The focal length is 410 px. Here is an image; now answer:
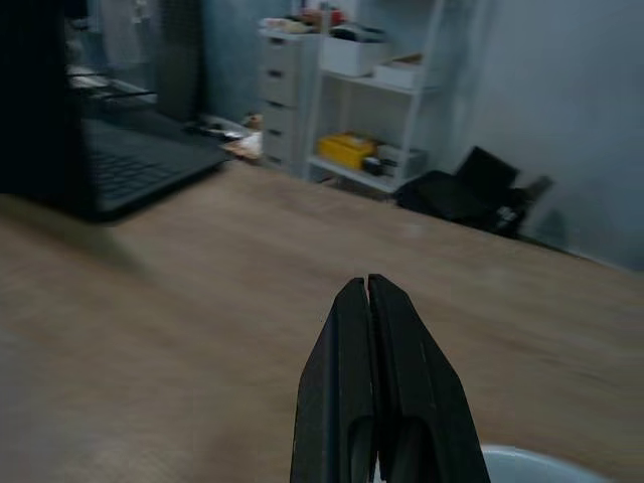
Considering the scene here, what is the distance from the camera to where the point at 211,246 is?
37.0 cm

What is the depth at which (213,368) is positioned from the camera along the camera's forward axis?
0.817 ft

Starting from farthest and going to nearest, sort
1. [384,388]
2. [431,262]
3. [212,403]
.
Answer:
[431,262] → [212,403] → [384,388]

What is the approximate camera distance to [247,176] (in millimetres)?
498

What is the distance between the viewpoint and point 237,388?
0.238 metres

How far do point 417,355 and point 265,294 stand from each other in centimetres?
24.8

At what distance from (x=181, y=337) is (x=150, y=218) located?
176mm

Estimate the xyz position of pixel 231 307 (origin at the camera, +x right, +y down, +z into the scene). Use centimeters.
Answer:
(-6.6, 5.1, 29.9)

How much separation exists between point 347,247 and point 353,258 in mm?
18

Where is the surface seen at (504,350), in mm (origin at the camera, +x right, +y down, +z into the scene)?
(124, 78, 284)

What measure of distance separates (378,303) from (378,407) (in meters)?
0.024

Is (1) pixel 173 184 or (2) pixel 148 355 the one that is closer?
(2) pixel 148 355

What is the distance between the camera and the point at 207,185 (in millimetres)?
471

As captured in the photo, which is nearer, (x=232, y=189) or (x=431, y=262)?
(x=431, y=262)

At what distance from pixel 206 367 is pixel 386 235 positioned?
0.217 m

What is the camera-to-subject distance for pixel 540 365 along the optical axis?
27.5 cm

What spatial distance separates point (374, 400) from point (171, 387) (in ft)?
0.665

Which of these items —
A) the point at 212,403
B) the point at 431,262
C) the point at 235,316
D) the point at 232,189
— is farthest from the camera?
the point at 232,189

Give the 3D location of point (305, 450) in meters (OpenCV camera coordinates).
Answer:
(-0.003, 0.034, 0.065)

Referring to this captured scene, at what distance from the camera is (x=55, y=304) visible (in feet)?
0.958

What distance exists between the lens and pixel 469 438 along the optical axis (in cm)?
6.6

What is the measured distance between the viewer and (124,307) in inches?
11.56

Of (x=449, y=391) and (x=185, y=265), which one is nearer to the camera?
(x=449, y=391)
